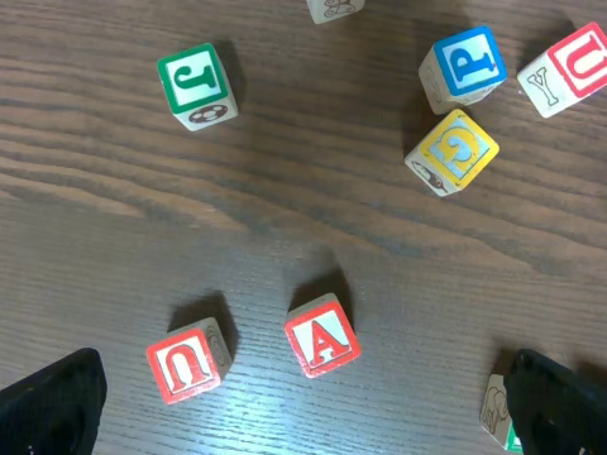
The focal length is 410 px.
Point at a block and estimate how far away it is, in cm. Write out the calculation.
Location: (581, 63)
Edge pixels: (554, 46), (586, 96)
Apparent size = √((586 − 554)² + (96 − 46)²) = 59 px
Actual size ≈ 2.9 cm
Distance = focal length × actual size ÷ apparent size = 410 × 2.9 ÷ 59 = 20.2 cm
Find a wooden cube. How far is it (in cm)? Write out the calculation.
Location: (190, 358)
Edge pixels: (155, 375), (225, 347)
Apparent size = √((225 − 155)² + (375 − 347)²) = 75 px
Actual size ≈ 3.7 cm
Distance = focal length × actual size ÷ apparent size = 410 × 3.7 ÷ 75 = 20.2 cm
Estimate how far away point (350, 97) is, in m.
0.23
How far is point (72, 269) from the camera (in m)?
0.23
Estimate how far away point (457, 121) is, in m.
0.20
